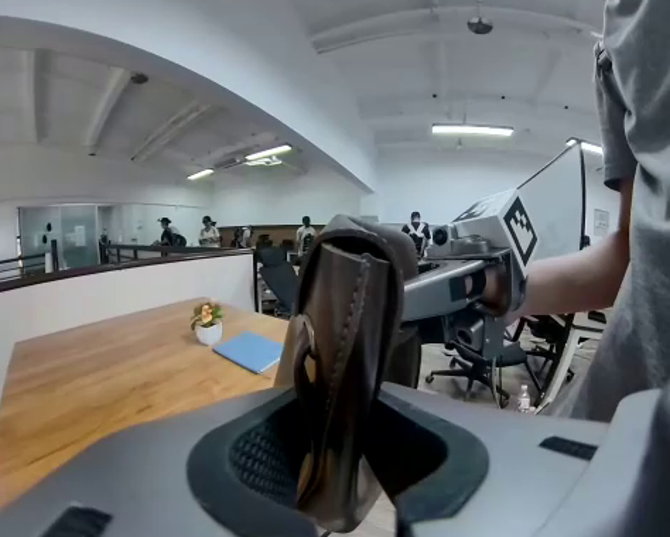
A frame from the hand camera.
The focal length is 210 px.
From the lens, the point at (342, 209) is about 4760 millimetres away.
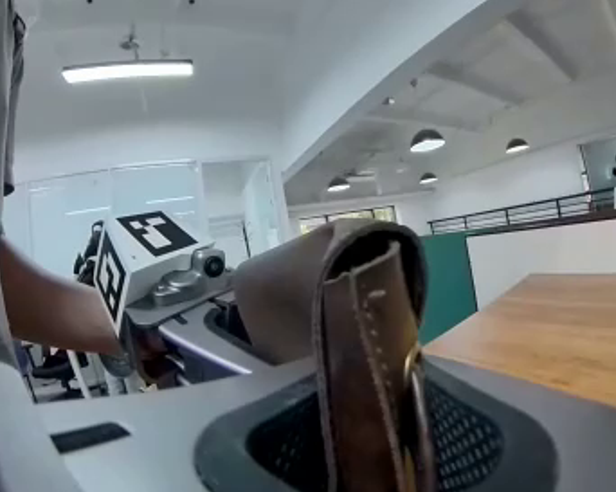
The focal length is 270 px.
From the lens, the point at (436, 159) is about 6492 millimetres away.
